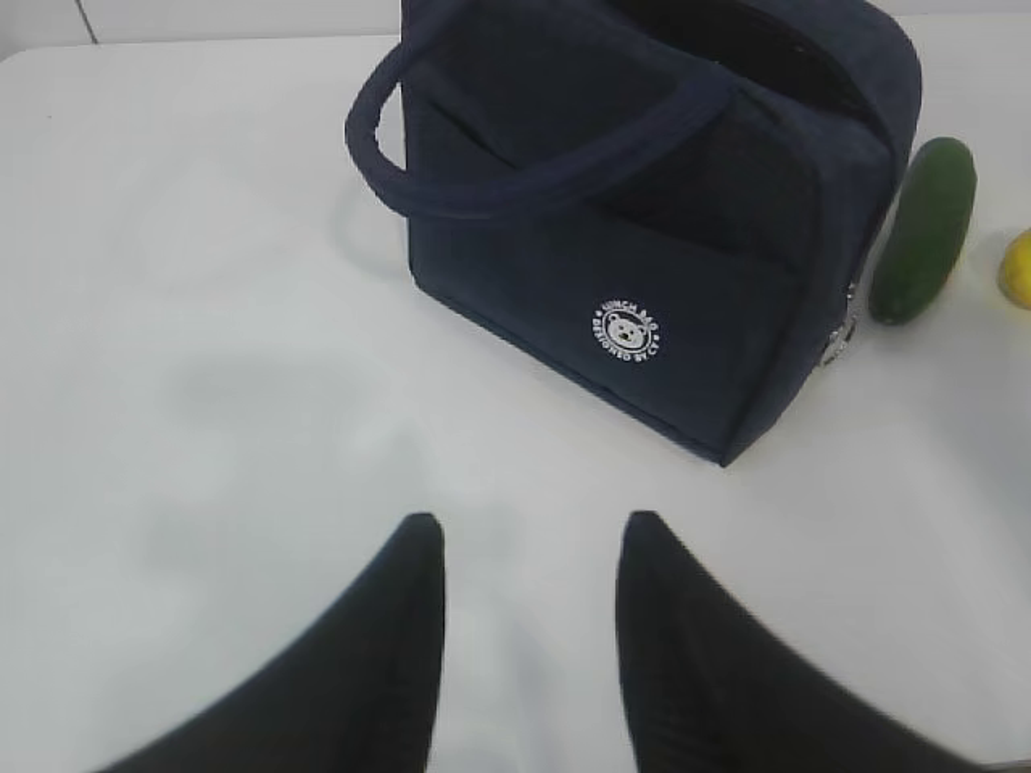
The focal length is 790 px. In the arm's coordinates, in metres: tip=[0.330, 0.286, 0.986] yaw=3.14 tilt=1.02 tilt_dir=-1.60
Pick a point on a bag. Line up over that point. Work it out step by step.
Bag: pixel (677, 210)
Where the gripper would land: below the picture
Error right in the picture ≈ 0.063 m
Error up in the picture ≈ 0.183 m
Picture right, in the arm's axes = (cos(yaw), sin(yaw)) = (cos(3.14), sin(3.14)) = (-1.000, 0.002)
Picture up, in the arm's axes = (-sin(yaw), cos(yaw)) = (-0.002, -1.000)
Move = error right × picture right + error up × picture up = 0.063 × (-1.000, 0.002) + 0.183 × (-0.002, -1.000) = (-0.063, -0.183) m
Target = tip + move = (0.330, 0.286) + (-0.063, -0.183) = (0.267, 0.103) m
Length of the move = √((-0.063)² + (-0.183)²) = 0.194 m
Lined up already (within 0.02 m)? 0.194 ≥ 0.02, so no
